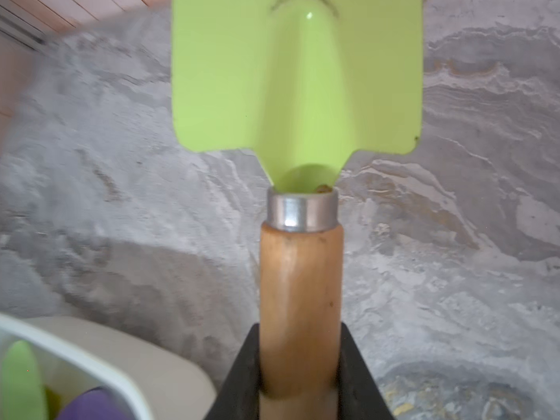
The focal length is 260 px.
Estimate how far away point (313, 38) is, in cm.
6.6
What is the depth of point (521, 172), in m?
0.158
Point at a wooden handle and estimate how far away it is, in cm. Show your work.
Pixel: (302, 257)
Opposite edges: (260, 325), (340, 325)
Size in pixels = 340 - 260 = 80 px
Real size ~ 2.1 cm
Distance from the camera = focal length * real size / size in pixels = 260 * 2.1 / 80 = 6.8 cm
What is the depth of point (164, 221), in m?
0.256
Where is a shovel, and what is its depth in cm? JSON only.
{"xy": [297, 32], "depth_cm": 6.5}
